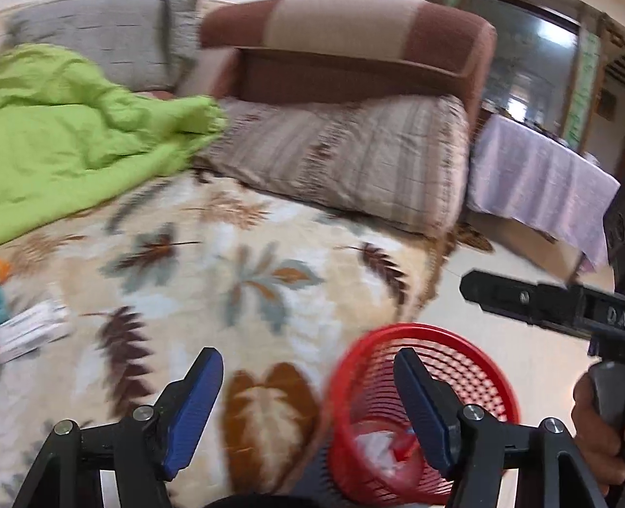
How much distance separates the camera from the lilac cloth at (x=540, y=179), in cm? 129.4 centimeters
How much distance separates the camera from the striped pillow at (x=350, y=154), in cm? 55.6 centimeters
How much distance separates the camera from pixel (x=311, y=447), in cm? 23.5 centimeters
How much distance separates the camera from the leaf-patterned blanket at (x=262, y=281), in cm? 36.2 centimeters
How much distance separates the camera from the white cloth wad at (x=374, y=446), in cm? 31.3 centimeters
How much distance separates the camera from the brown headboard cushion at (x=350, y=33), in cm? 58.6 centimeters
